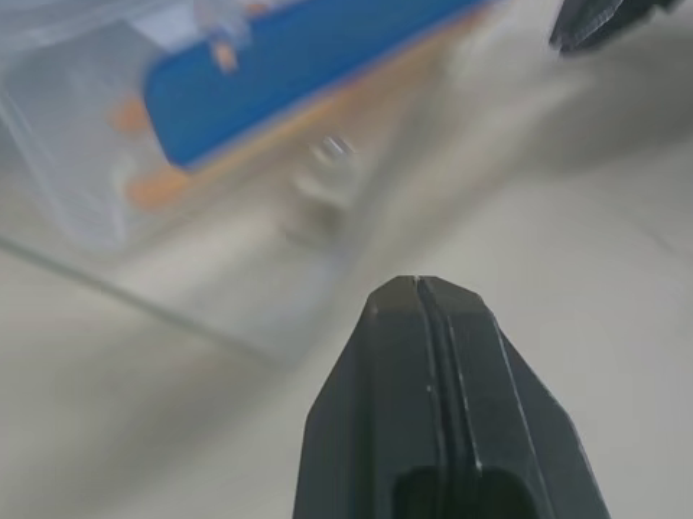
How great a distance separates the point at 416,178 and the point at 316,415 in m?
0.14

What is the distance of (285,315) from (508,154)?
10.7 cm

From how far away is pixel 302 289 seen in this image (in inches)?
6.72

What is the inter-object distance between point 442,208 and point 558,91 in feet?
0.28

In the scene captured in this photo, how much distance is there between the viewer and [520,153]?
213mm

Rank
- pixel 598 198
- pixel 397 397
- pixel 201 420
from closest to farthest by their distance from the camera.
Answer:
1. pixel 397 397
2. pixel 201 420
3. pixel 598 198

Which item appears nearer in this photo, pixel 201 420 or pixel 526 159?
pixel 201 420

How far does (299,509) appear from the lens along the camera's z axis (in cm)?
5.9

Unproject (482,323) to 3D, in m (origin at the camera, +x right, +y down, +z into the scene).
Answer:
(0.018, 0.008, 0.074)

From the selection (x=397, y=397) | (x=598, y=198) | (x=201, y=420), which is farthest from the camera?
(x=598, y=198)

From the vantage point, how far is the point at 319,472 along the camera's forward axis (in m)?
0.06

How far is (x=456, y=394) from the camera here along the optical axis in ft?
0.21

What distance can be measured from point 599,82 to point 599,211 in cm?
7.1

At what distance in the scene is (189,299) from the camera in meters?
0.17

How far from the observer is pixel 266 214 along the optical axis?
18.7cm

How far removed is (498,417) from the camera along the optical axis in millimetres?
62

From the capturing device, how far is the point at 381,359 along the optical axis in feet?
0.22

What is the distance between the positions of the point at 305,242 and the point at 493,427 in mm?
126

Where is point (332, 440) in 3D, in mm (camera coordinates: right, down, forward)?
(-1, 20, 63)

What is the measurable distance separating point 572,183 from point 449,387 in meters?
0.16

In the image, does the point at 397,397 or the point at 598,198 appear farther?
the point at 598,198

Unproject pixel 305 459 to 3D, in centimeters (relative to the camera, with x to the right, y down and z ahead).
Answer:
(-0.4, 2.2, 6.3)

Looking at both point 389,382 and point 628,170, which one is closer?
point 389,382
